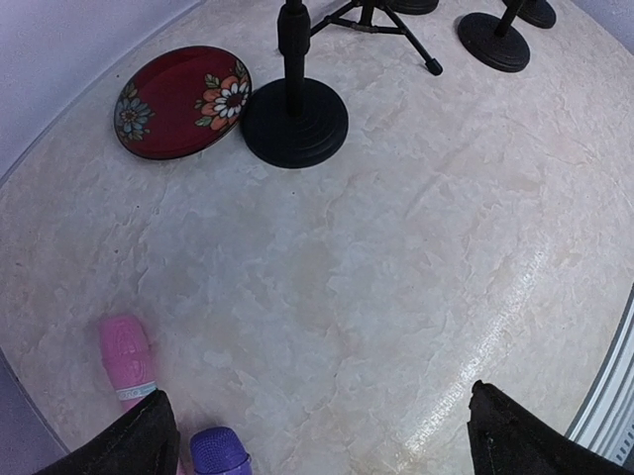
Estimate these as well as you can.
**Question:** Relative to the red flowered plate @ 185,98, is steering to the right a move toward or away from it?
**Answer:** Away from.

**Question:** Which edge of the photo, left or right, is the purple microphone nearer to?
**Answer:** Left.

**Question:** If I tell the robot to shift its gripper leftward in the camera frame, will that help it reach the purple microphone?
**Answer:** Yes.

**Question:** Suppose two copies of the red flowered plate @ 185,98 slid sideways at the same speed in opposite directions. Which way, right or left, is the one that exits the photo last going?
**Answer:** Right.

